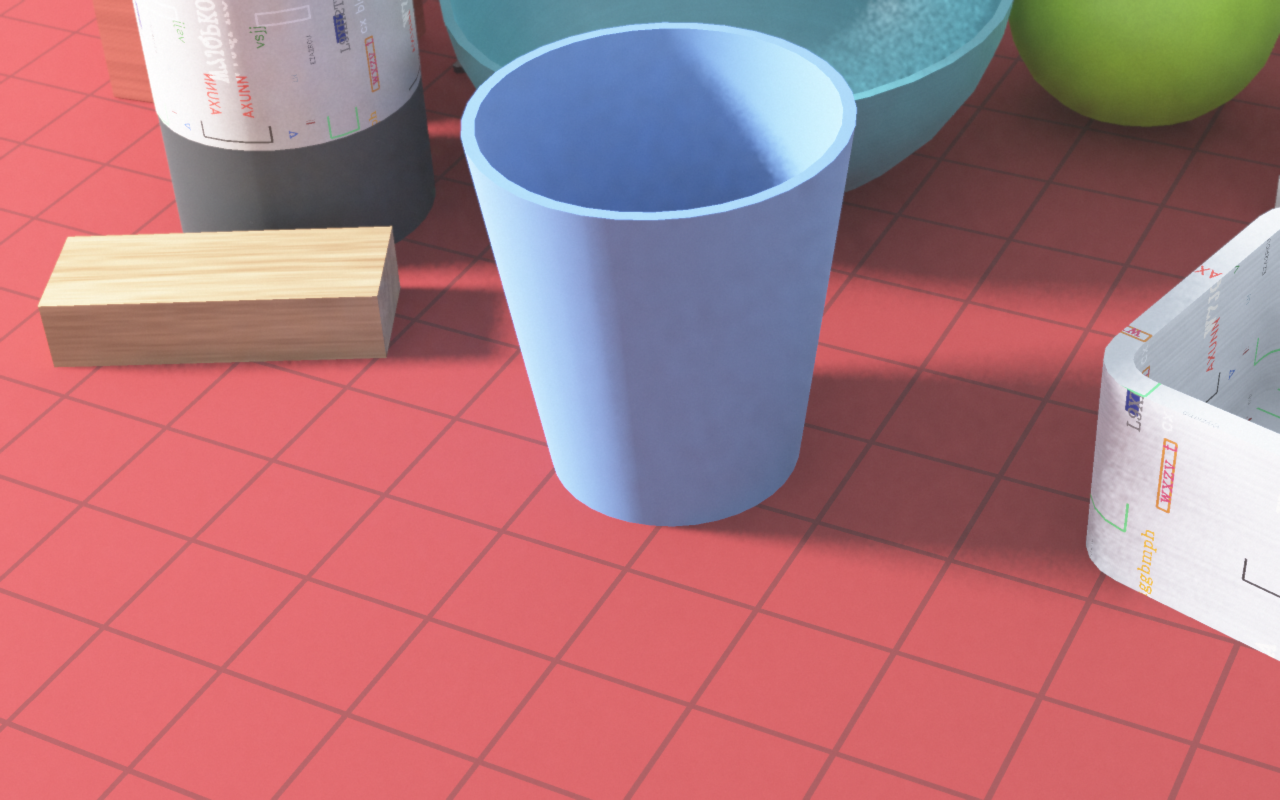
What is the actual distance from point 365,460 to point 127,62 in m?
0.214

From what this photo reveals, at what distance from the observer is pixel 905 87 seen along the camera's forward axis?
1.852 ft

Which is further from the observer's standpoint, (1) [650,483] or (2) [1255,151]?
(2) [1255,151]

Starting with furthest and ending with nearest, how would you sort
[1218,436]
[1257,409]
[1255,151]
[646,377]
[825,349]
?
[1255,151] > [825,349] > [1257,409] > [646,377] > [1218,436]

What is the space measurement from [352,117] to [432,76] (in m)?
0.115

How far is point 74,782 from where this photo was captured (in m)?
0.459

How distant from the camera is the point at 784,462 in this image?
0.520 metres

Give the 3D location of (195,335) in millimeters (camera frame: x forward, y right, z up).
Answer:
(575, -118, 17)

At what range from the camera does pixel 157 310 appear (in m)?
0.570

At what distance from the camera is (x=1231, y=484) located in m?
0.454

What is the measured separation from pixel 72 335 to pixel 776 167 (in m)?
0.196

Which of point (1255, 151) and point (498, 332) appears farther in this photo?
point (1255, 151)

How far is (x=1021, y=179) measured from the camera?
0.633 metres

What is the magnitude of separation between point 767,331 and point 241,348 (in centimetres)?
16.5

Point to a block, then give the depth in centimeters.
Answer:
(222,297), 56.9 centimeters

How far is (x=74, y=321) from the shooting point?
0.573 meters

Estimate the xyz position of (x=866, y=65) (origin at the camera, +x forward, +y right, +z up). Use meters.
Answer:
(0.670, 0.070, 0.104)

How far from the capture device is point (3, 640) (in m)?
0.496
